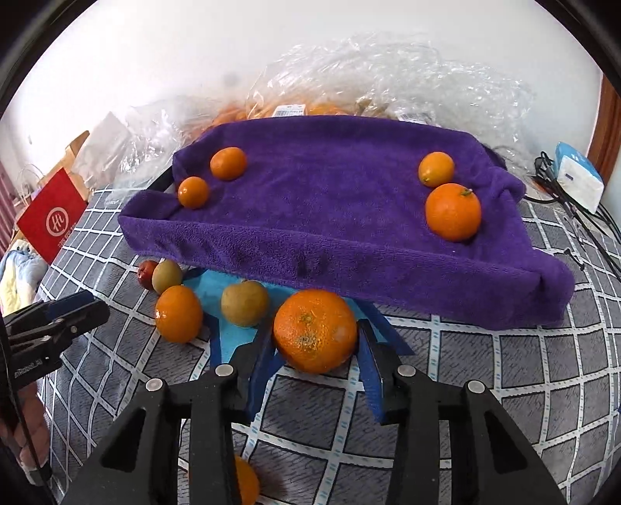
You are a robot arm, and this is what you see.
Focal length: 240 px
In this shot, the vertical image direction of the purple towel at (333, 217) with respect to the large orange at (315, 330) is up.
The depth of the large orange at (315, 330) relative to the purple towel at (333, 217), from the camera's perspective: closer.
